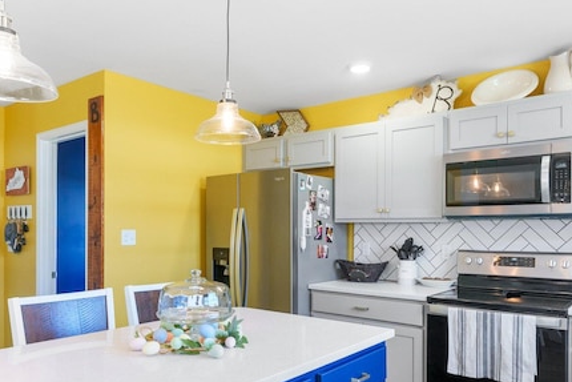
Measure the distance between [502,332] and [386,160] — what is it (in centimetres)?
144

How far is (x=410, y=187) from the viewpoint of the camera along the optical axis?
10.9 feet

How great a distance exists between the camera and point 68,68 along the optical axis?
3.32 meters

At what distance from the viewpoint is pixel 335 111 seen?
4.08 meters

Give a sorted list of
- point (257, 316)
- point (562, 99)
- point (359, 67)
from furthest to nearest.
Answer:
point (359, 67)
point (562, 99)
point (257, 316)

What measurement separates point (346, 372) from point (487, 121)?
2.06 meters

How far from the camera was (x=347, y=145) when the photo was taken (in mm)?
3675

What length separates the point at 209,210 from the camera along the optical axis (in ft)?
12.4

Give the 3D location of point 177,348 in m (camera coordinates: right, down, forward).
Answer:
(-0.34, 0.50, 1.49)

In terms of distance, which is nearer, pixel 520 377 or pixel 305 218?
pixel 520 377

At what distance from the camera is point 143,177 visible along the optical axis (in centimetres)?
349

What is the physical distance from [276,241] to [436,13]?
176 centimetres

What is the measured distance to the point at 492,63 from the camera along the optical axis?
124 inches

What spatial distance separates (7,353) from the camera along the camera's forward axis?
5.17ft

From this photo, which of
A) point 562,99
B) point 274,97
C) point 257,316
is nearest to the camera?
point 257,316

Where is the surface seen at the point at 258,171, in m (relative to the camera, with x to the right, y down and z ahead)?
(-0.21, -0.15, 3.81)

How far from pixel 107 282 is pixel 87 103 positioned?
4.20 feet

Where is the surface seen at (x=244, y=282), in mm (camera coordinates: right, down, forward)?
(-307, 679, 3471)

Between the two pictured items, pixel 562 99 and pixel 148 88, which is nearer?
pixel 562 99

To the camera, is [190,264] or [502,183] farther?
[190,264]

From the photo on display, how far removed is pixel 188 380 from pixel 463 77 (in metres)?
2.97

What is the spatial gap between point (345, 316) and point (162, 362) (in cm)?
196

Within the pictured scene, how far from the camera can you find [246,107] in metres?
4.29
